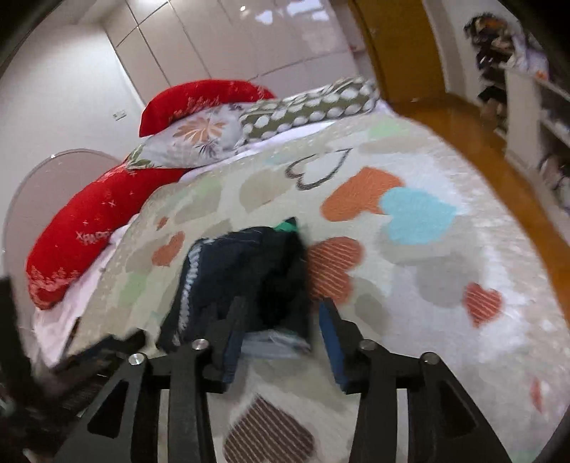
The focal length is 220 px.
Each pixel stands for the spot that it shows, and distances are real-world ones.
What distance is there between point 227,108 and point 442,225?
2.783 feet

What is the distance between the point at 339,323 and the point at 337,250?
145 millimetres

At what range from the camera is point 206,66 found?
147.6 cm

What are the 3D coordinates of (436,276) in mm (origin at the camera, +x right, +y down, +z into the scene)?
(144, 29, 164)

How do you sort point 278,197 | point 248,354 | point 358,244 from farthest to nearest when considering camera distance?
point 278,197, point 358,244, point 248,354

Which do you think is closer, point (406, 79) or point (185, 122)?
point (185, 122)

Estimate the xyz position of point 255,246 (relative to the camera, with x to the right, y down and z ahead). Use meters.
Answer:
(-0.025, 0.001, 0.207)

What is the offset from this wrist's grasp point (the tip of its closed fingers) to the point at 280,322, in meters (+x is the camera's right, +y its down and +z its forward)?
(-0.002, 0.027, 0.043)

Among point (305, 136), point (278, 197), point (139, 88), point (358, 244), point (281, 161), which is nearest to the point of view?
point (358, 244)

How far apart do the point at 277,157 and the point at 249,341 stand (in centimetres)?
40.8

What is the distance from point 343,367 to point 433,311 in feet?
0.432

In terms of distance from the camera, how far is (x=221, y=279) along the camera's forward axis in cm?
18.8

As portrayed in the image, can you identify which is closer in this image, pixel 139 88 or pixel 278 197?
pixel 278 197

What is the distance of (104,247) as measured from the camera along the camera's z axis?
2.125 ft

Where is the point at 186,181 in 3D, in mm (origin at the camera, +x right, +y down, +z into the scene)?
(-307, -206, 638)

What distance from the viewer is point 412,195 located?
231 millimetres

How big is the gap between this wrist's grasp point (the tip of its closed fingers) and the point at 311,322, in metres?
0.071

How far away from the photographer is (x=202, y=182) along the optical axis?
53.4 cm

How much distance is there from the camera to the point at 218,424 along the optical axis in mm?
145

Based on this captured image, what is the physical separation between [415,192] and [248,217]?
0.250 metres

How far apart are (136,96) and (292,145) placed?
2471mm

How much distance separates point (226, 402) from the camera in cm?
16.0

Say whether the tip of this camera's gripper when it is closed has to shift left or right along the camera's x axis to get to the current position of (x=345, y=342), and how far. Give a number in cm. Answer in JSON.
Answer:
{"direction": "right", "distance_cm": 2.5}

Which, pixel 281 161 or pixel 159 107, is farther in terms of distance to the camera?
pixel 159 107

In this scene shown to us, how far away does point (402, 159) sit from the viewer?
0.924ft

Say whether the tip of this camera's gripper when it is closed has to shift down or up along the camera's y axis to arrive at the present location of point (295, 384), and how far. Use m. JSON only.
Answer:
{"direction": "down", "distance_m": 0.078}

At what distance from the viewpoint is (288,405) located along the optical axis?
0.143 metres
